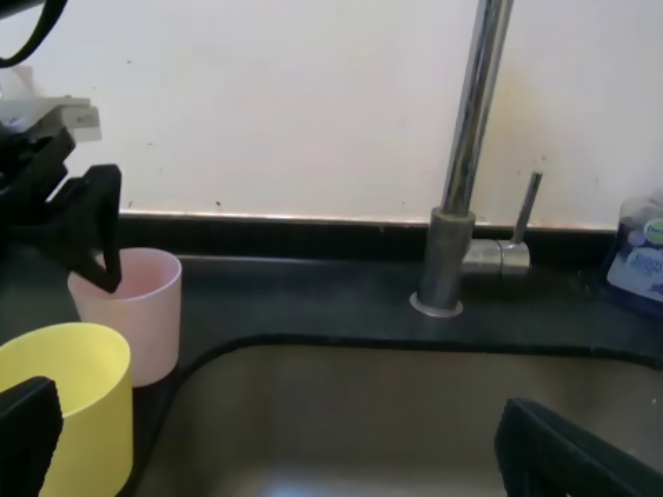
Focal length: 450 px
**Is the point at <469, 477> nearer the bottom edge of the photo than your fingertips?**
Yes.

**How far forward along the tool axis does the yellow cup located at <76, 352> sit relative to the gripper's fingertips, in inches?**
5.3 inches along the approach axis.

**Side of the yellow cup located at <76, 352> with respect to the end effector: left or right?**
For the yellow cup located at <76, 352>, it's left.

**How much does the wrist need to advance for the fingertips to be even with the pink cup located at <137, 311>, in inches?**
Roughly 6.7 inches ahead of the tips.

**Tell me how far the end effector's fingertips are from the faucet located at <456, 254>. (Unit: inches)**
Estimated at 13.1 inches.

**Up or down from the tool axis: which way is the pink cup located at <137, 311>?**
Go down.

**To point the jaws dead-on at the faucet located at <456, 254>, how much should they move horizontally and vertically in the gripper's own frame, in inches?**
You'd move 5.8 inches right and 4.3 inches down.

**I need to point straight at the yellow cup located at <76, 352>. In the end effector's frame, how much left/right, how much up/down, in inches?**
Go 4.8 inches left and 4.0 inches down.

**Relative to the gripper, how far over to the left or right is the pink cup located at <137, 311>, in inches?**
Roughly 3.7 inches left.

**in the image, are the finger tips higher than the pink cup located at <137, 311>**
No.

